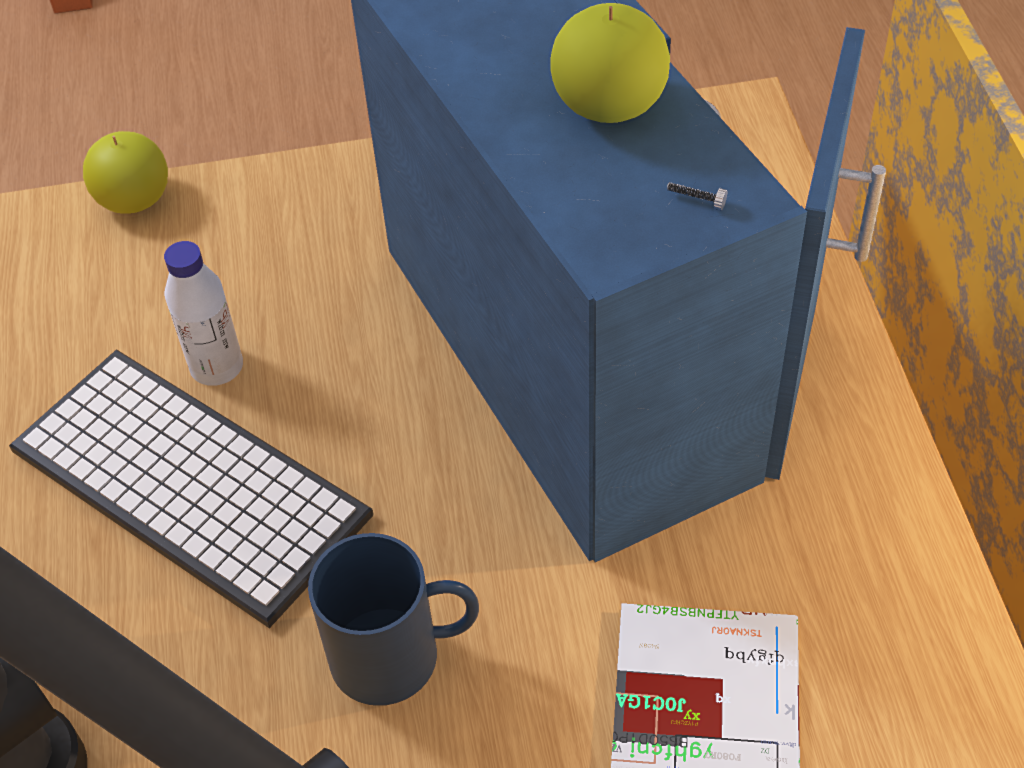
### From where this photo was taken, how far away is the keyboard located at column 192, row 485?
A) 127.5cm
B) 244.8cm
A

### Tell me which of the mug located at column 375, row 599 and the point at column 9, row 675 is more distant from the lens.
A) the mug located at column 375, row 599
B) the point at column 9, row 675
A

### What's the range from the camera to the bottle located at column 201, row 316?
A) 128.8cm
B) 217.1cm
A

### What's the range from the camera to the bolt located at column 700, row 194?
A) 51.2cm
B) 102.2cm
B

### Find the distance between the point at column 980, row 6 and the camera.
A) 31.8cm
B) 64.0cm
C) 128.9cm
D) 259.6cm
D

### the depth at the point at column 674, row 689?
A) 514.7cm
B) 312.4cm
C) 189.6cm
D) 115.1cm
D

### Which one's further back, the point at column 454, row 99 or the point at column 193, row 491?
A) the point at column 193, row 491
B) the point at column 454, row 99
A

